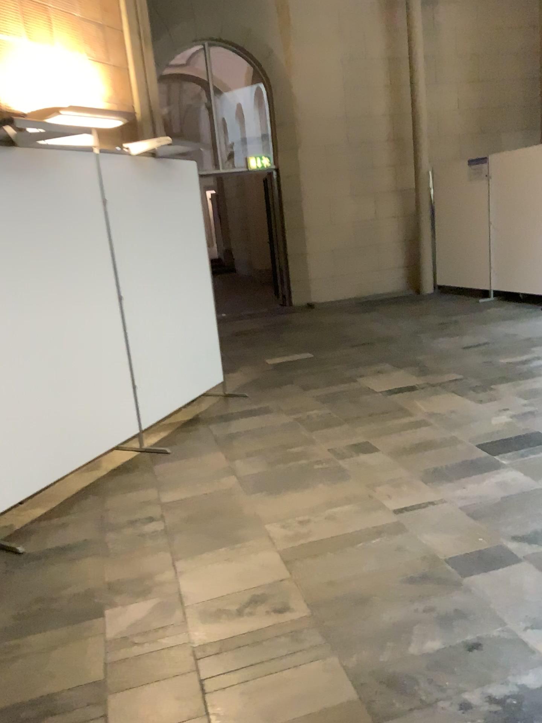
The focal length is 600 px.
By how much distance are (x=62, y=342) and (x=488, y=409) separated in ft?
9.27

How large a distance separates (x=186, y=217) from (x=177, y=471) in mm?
2026

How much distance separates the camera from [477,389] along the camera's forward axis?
4.58 m

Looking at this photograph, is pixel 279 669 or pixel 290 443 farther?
pixel 290 443

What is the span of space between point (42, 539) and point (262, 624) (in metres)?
1.37

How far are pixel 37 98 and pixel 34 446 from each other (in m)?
2.06

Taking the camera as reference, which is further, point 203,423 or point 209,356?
point 209,356

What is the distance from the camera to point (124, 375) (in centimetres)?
392

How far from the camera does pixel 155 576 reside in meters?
2.59

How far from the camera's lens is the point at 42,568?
2.75m

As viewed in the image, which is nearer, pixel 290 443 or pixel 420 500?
pixel 420 500

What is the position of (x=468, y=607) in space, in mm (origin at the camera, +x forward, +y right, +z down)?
(2178, 713, 899)

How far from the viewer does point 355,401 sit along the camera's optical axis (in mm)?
4590

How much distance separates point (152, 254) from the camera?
13.8 ft

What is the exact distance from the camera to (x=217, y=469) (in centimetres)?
364

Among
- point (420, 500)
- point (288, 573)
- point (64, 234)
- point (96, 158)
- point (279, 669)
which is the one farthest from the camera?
point (96, 158)

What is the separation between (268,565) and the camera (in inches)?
102

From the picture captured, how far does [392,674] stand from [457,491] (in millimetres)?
1298

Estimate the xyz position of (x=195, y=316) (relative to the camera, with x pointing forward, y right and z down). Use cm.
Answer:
(476, -61, -34)

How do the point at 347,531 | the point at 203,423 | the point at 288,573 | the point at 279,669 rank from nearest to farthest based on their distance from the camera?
1. the point at 279,669
2. the point at 288,573
3. the point at 347,531
4. the point at 203,423

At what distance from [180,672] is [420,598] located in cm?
91

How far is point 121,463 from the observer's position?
3.87 m

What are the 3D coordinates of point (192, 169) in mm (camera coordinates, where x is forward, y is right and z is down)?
(4684, -625, -1481)
